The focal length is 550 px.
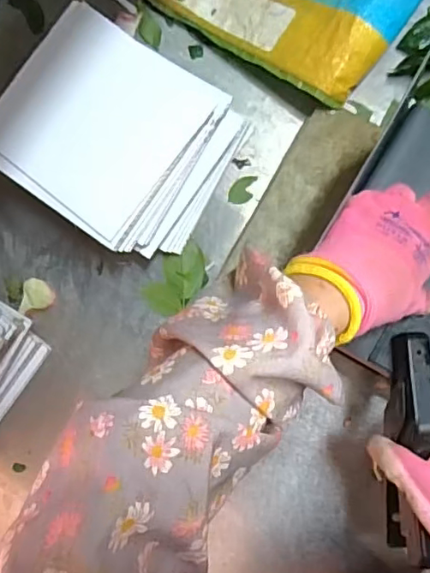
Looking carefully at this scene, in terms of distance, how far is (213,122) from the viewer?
531 millimetres

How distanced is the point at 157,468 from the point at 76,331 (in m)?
0.378

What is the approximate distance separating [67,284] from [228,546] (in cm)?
32.4

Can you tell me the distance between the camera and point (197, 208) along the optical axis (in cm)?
56.8

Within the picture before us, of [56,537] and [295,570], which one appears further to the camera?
[295,570]

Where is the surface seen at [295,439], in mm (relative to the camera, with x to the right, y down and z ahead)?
(83, 157, 550)

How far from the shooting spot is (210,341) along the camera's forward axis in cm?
28.9

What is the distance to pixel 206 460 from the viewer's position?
0.826 feet

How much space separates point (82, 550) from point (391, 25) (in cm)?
52.6

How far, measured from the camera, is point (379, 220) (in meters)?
0.389

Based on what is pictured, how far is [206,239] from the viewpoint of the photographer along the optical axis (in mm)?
584

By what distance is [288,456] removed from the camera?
55.0 centimetres

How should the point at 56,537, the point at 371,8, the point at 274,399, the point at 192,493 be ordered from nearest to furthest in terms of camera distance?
1. the point at 56,537
2. the point at 192,493
3. the point at 274,399
4. the point at 371,8

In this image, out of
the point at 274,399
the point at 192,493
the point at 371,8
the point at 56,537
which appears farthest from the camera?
the point at 371,8

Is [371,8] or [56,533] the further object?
[371,8]

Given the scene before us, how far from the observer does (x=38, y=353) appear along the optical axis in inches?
22.97

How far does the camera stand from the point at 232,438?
26.6 cm

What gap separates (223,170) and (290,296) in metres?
0.323

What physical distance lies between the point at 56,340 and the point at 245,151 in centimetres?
28.5

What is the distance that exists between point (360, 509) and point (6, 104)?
1.680 feet

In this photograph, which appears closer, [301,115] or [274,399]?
[274,399]

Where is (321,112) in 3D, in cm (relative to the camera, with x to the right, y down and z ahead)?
(10.6, -17.0, 56.1)

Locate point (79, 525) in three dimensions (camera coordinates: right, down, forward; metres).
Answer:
(-0.054, 0.095, 0.212)
